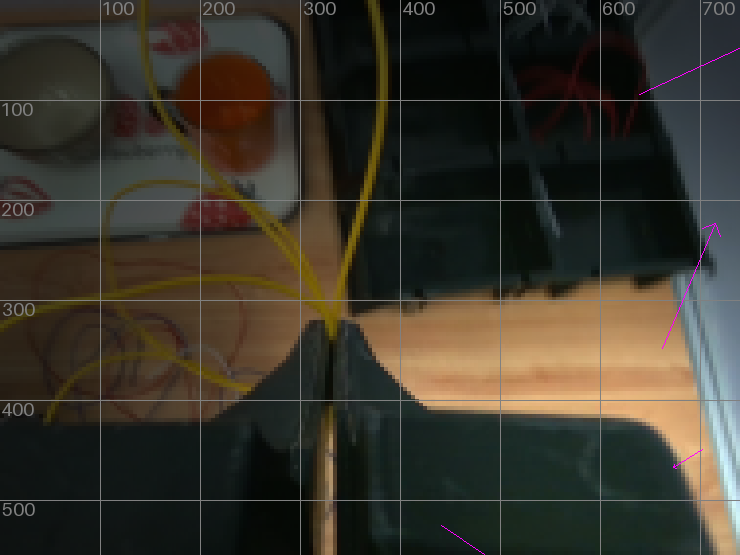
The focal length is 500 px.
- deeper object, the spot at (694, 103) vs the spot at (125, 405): spot at (694, 103)
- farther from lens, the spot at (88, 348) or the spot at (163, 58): spot at (163, 58)
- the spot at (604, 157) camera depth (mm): 471
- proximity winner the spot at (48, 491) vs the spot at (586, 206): spot at (48, 491)
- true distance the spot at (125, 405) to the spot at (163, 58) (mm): 378
